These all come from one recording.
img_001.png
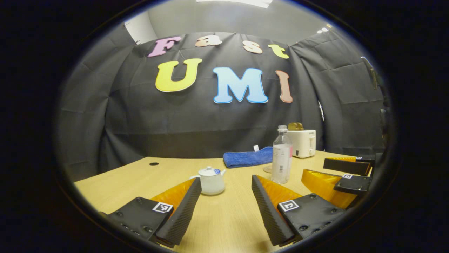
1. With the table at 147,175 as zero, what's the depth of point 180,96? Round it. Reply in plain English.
In this image, point 180,96 is behind the table at 147,175 by roughly 13 in.
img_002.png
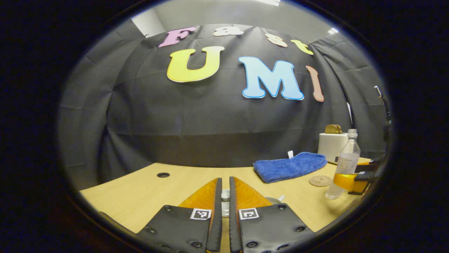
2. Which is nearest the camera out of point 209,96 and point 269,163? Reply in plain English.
In the depth comparison of point 209,96 and point 269,163, the closer one is point 269,163.
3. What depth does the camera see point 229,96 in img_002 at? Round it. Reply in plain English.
The camera is separated from point 229,96 in img_002 by 21 in.
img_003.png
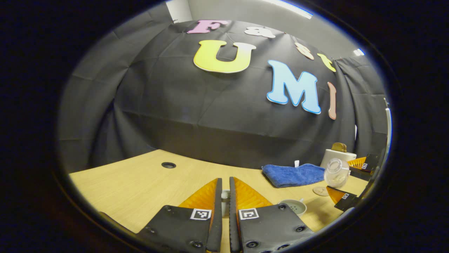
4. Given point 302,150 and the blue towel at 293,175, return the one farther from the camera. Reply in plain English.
In this photo, of point 302,150 and the blue towel at 293,175, the more distant one is point 302,150.
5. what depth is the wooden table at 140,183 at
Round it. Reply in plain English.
In camera coordinates, the wooden table at 140,183 has a depth of 8 in.
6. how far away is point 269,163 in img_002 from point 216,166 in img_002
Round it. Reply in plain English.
A straight line from point 216,166 in img_002 to point 269,163 in img_002 would be 10 in long.
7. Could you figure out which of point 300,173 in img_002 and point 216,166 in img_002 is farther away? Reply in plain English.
Of point 300,173 in img_002 and point 216,166 in img_002, the one sitting further away is point 216,166 in img_002.
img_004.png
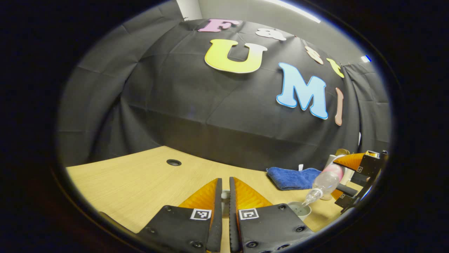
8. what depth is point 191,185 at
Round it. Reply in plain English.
The picture puts point 191,185 at a depth of 10 in.
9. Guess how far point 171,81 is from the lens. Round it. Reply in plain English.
Point 171,81 is at a depth of 19 in.
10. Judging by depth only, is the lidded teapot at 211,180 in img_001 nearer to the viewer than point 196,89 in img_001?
Yep.
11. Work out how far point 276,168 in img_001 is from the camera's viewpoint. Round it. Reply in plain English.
Looking through the camera, point 276,168 in img_001 is about 11 in away.
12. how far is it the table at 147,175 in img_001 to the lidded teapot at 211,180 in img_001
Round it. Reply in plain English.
The table at 147,175 in img_001 and the lidded teapot at 211,180 in img_001 are 12 in apart.
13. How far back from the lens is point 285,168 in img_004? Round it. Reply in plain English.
The distance between the camera and point 285,168 in img_004 comes out to 20 in.
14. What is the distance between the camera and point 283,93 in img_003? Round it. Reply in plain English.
Measured from the camera, point 283,93 in img_003 is 20 in away.
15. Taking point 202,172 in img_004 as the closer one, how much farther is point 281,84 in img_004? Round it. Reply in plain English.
The depth offset of point 281,84 in img_004 relative to point 202,172 in img_004 is 6 in.
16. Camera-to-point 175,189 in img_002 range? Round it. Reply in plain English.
From where the picture was taken, point 175,189 in img_002 is about 11 in away.
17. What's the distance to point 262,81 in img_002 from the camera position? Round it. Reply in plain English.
Judging by eye, point 262,81 in img_002 is 21 in from the camera.
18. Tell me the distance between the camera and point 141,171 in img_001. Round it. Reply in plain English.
Along the camera's viewing axis, point 141,171 in img_001 is 14 in out.
